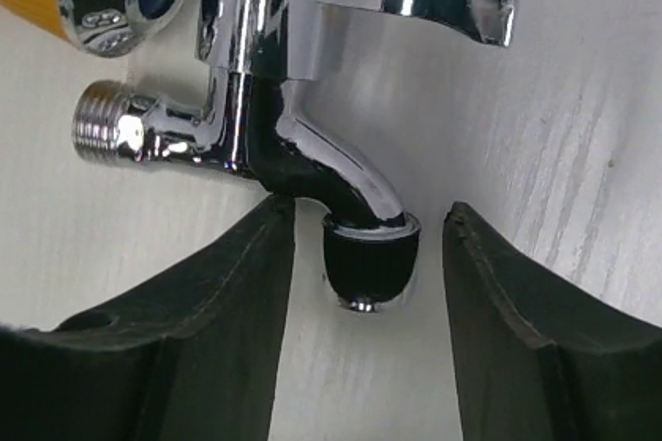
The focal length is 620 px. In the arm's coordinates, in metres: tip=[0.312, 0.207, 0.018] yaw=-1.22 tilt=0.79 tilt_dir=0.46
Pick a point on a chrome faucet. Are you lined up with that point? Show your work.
Chrome faucet: at (256, 119)
Going straight down, the gripper lands at: (365, 216)
Error right in the image ≈ -0.021 m
Error up in the image ≈ 0.024 m
Image right, in the arm's axes = (cos(yaw), sin(yaw)) = (cos(-1.22), sin(-1.22)) = (0.344, -0.939)
Image up, in the arm's axes = (-sin(yaw), cos(yaw)) = (0.939, 0.344)
Move = error right · image right + error up · image up = -0.021 · (0.344, -0.939) + 0.024 · (0.939, 0.344) = (0.015, 0.028) m
Goal = tip + move = (0.312, 0.207) + (0.015, 0.028) = (0.327, 0.235) m
Length of the move = √(0.015² + 0.028²) = 0.032 m
Lined up (within 0.02 m)? 0.032 ≥ 0.02, so no
